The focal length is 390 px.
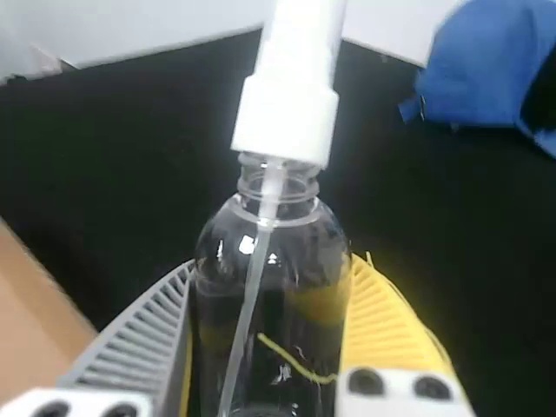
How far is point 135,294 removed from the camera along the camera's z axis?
0.225 meters

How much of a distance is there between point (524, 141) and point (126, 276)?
417 millimetres

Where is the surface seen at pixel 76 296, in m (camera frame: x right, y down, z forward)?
(-0.106, 0.052, 0.220)

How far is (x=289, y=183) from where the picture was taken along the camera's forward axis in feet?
0.301

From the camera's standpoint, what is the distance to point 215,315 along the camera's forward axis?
0.099 m

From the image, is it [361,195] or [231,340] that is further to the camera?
[361,195]

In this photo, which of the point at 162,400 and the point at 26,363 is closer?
the point at 162,400

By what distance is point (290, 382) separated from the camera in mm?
99

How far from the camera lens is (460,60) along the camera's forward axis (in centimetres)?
35.8

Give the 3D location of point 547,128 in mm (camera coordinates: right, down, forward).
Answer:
(246, -66, 348)

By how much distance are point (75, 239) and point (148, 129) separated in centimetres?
15.5

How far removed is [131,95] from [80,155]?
12.3 centimetres

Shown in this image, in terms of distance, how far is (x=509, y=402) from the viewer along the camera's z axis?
19.6cm

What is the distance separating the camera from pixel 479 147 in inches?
15.88

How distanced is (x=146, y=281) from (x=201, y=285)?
143 millimetres

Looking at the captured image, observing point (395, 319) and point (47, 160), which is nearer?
point (395, 319)

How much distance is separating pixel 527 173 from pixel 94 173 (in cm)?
38.6

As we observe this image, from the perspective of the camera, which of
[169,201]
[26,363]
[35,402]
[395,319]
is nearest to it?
[35,402]

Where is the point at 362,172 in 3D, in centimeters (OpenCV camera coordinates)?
(8.5, -2.7, 35.5)

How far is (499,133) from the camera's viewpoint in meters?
0.430

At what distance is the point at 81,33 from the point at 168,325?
1077mm

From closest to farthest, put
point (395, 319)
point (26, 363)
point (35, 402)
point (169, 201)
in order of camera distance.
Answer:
point (35, 402), point (395, 319), point (26, 363), point (169, 201)

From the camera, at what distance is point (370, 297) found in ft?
0.347
